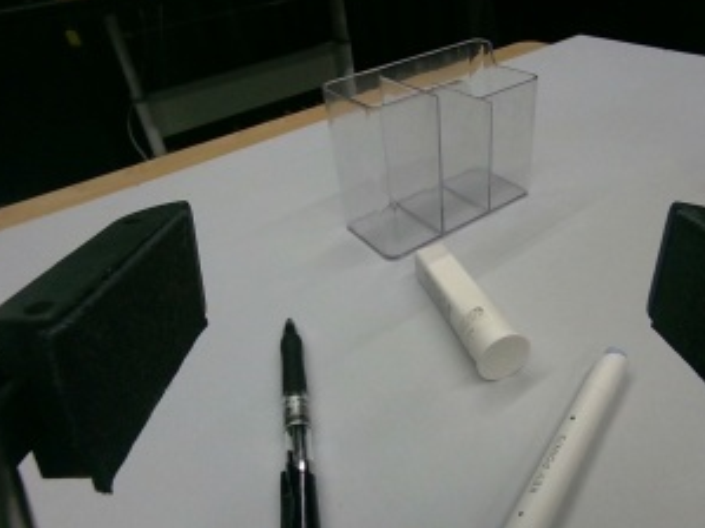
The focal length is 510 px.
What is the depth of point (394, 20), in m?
2.456
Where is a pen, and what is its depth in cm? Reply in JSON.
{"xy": [293, 418], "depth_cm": 22.5}
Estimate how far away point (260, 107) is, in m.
2.044
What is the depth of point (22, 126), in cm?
163.0
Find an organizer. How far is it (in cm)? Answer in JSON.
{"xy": [430, 142], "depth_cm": 30.2}
